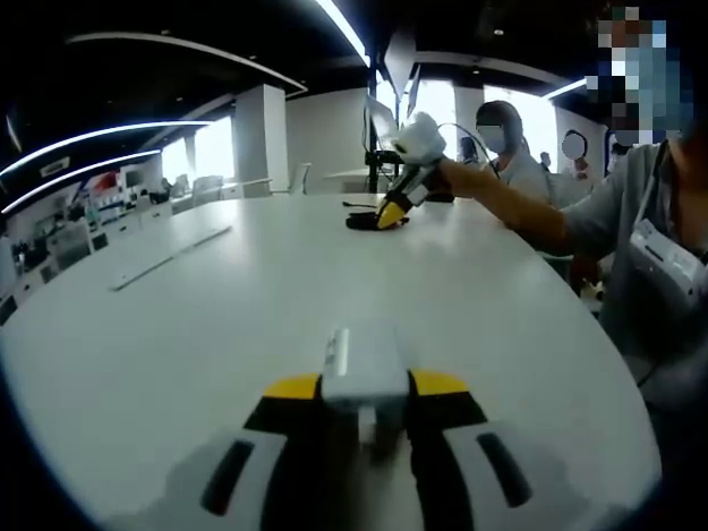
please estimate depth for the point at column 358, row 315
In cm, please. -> 18.3 cm
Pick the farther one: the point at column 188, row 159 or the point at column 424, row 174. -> the point at column 188, row 159
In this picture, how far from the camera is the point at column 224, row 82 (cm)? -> 293.5 cm
